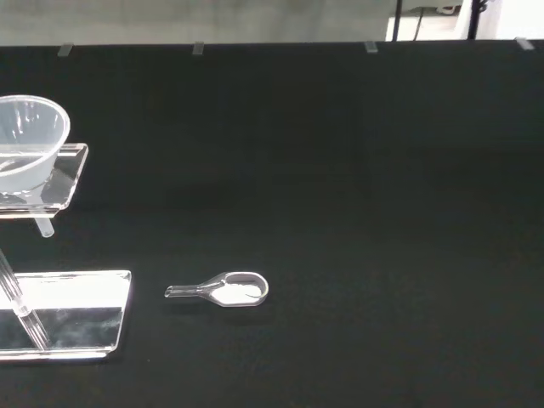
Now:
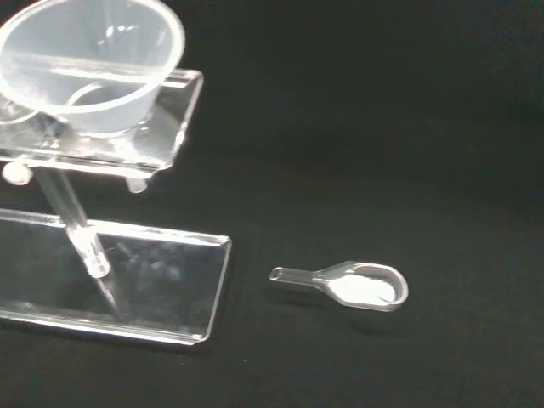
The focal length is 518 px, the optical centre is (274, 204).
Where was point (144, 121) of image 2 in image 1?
[47, 180]
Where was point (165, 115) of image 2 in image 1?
[62, 175]
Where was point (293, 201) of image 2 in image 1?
[181, 236]
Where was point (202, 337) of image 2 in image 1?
[113, 348]
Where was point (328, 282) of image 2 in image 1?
[210, 291]
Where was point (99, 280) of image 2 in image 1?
[23, 318]
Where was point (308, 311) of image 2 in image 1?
[197, 316]
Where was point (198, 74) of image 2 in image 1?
[85, 145]
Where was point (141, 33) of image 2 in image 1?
[42, 122]
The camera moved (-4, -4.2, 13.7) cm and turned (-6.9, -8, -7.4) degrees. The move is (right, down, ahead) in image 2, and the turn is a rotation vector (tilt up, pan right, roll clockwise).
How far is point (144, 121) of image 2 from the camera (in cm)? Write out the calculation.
Same point in image 1: (47, 180)
Lens distortion: small
With the camera's turn undone = (47, 180) rotated by (6.9, 8, 7.4) degrees = (134, 96)
Parallax in y = 96 - 121 = -25 px
Pixels from centre = 96 - 204 = -108 px
Depth = (focal length · move down - pixels from centre · move ahead) / parallax = (518 · (-4.2) - (-108) · 13.7) / (-25) = (-2175.6 - (-1479.6)) / (-25) = -696 / (-25) = 27.8 cm
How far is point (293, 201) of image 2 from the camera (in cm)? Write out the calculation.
Same point in image 1: (181, 236)
Lens distortion: small
With the camera's turn undone = (181, 236) rotated by (6.9, 8, 7.4) degrees = (255, 166)
Parallax in x = 255 - 293 = -38 px
Pixels from centre = 255 - 274 = -19 px
Depth = (focal length · move right - pixels from centre · move ahead) / parallax = (518 · (-4) - (-19) · 13.7) / (-38) = (-2072 - (-260.3)) / (-38) = -1811.7 / (-38) = 47.7 cm
